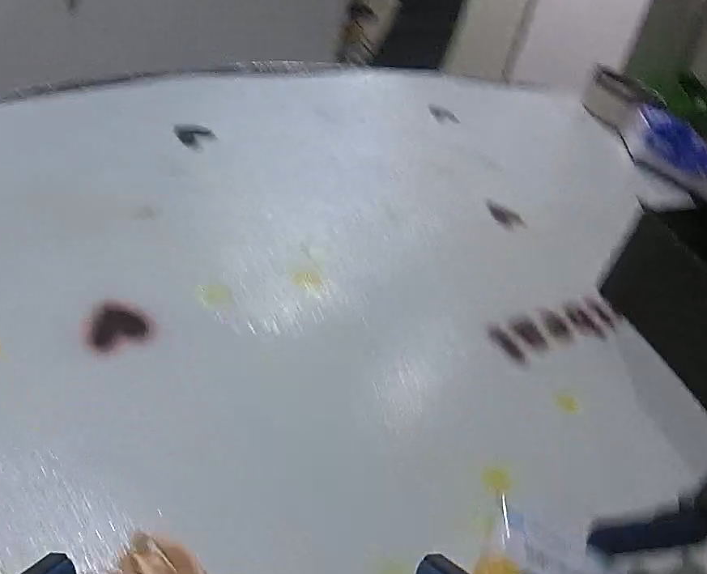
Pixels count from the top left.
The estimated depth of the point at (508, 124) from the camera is 24.0 inches.
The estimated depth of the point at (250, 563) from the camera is 7.4 inches.
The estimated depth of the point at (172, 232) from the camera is 12.5 inches.
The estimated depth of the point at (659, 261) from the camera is 14.1 inches.
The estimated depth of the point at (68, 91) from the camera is 17.0 inches.
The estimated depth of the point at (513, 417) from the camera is 11.1 inches.
